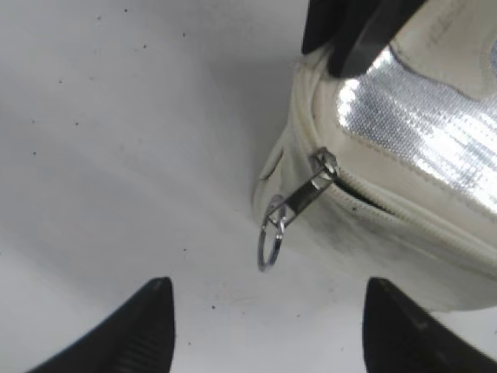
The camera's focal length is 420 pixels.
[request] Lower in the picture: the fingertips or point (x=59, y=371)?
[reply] point (x=59, y=371)
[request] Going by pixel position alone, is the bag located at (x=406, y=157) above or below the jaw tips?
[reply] above
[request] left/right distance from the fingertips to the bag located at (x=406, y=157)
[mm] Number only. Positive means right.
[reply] 50
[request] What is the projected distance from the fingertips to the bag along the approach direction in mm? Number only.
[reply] 49
